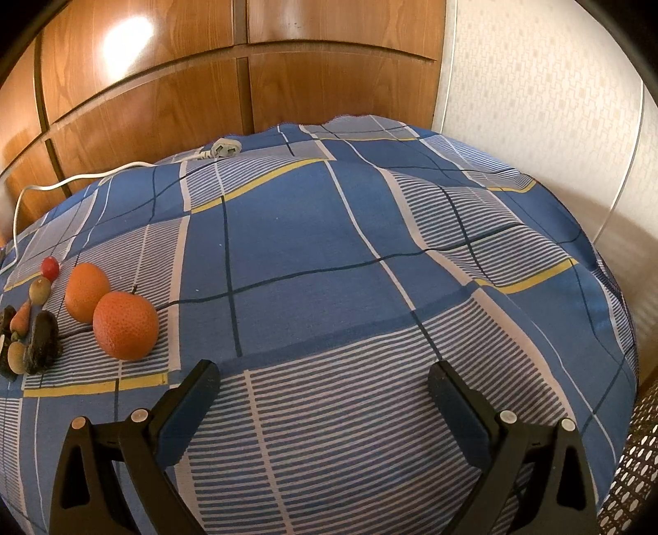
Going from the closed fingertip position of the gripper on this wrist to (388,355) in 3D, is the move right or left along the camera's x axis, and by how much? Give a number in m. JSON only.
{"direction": "right", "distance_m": 0.030}

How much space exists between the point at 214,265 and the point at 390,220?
129 mm

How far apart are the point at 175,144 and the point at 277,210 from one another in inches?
12.01

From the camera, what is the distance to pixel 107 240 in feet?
0.59

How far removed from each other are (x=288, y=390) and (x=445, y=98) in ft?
1.90

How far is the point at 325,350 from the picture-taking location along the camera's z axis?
0.388 ft

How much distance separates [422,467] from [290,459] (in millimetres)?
54

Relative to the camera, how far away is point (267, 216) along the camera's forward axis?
0.618ft

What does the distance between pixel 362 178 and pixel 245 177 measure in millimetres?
101

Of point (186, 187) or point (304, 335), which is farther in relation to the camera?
point (186, 187)

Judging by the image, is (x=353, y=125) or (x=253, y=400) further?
(x=353, y=125)

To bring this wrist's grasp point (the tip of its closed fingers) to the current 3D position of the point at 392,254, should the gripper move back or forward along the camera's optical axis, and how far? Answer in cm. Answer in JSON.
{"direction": "forward", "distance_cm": 3.5}

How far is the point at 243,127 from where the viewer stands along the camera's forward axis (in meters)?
0.35

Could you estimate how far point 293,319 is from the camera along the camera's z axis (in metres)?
0.13

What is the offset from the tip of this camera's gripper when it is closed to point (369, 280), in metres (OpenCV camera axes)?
(0.026, -0.040, 0.020)

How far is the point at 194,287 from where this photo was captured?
143mm

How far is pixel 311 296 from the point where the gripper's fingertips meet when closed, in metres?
0.03

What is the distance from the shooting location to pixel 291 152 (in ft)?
0.92

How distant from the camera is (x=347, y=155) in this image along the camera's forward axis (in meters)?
0.28

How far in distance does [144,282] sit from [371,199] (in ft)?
0.59

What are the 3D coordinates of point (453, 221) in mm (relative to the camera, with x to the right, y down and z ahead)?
(98, -50, 168)

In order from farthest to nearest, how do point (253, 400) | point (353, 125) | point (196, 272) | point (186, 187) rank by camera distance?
point (353, 125) > point (186, 187) > point (196, 272) > point (253, 400)

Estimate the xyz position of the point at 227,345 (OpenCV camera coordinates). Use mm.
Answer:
(-48, 29, 118)

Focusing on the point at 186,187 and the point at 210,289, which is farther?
the point at 186,187

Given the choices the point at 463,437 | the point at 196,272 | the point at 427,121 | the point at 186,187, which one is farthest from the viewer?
the point at 427,121

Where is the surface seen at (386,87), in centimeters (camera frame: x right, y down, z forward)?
(11.8, -37.5, 35.5)

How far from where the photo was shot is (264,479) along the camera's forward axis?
7.6 centimetres
